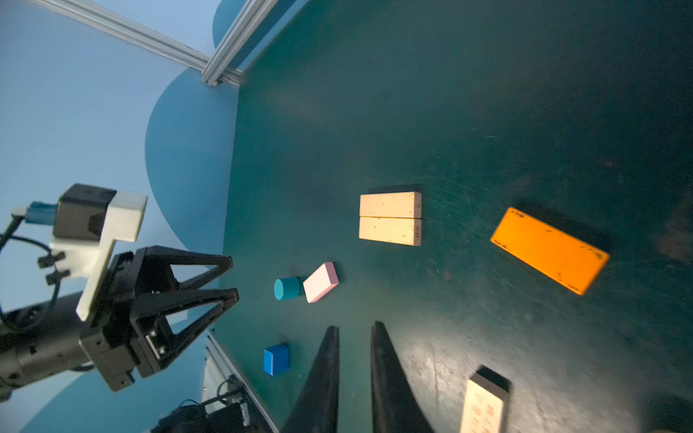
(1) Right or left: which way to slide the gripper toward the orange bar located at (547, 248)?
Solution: Right
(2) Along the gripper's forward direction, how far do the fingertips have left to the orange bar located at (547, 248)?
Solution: ~2.7 inches
